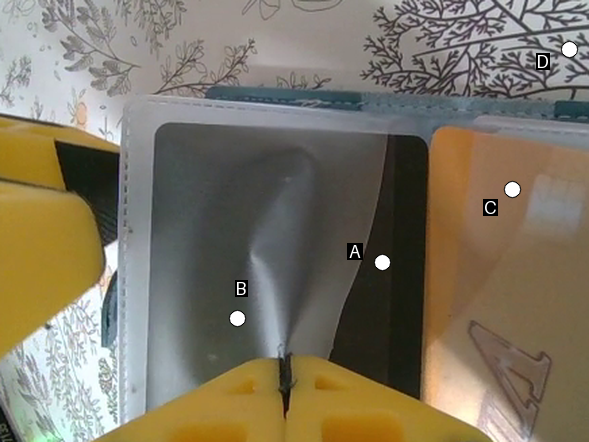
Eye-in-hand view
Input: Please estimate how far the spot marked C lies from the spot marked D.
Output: 1.3in
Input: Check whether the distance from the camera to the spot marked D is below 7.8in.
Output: yes
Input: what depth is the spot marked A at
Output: 4.3in
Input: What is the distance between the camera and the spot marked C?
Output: 3.5in
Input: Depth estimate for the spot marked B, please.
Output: 4.1in
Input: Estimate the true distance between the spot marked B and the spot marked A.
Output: 1.2in
